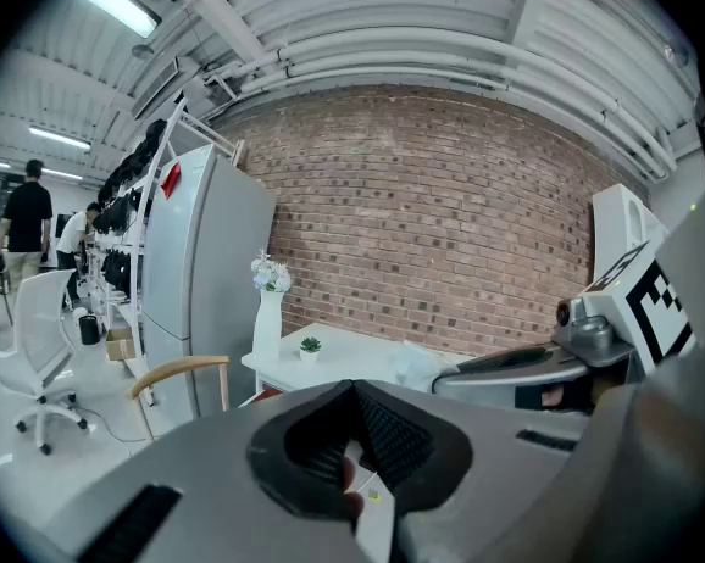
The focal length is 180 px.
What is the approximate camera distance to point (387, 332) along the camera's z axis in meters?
1.019

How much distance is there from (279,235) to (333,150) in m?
0.685

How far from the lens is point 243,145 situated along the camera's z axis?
4.010ft

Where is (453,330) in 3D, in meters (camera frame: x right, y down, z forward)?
(0.565, 0.273, 0.937)

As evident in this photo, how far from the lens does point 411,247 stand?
39.20 inches

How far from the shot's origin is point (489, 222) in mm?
897

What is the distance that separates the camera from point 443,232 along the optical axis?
3.142 feet

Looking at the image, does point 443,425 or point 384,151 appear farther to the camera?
point 384,151

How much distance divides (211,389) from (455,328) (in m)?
1.404

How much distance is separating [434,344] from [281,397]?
1053mm

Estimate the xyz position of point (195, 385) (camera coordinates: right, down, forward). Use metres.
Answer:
(-0.783, 0.511, 0.669)

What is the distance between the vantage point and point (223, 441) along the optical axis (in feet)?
0.135

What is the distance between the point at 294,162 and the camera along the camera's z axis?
46.13 inches

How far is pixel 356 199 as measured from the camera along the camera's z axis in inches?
42.01

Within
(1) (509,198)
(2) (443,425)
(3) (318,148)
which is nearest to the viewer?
(2) (443,425)

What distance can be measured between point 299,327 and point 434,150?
1.412 meters

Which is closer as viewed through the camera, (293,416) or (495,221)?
(293,416)

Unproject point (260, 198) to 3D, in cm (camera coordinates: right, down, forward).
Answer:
(-53.5, -49.4, 96.7)

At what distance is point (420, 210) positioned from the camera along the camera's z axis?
3.234 feet

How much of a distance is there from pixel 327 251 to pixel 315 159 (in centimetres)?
67.2

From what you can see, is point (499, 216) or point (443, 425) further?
point (499, 216)

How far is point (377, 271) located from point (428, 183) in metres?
0.605

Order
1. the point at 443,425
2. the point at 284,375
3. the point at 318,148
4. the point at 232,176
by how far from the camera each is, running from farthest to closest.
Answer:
the point at 318,148 > the point at 232,176 > the point at 284,375 > the point at 443,425
